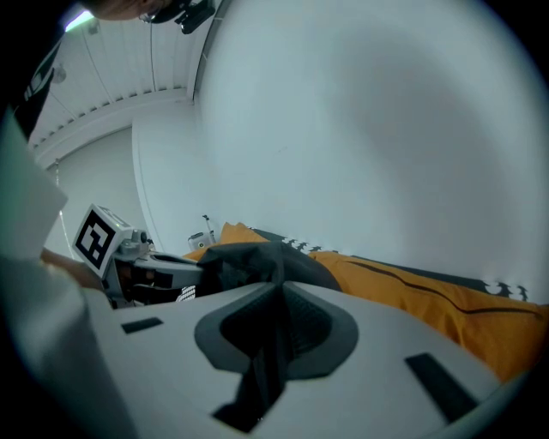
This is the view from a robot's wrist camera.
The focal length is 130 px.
1. Identify whichever of pixel (237,135) and pixel (206,183) lies farther from the camera.
That would be pixel (206,183).
2. Need to know if the pale wall at (368,129) is further from the camera than pixel (261,99). If something is missing from the image, reply 'can't see it'.
Nope
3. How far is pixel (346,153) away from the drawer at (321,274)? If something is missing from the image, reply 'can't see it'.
can't see it
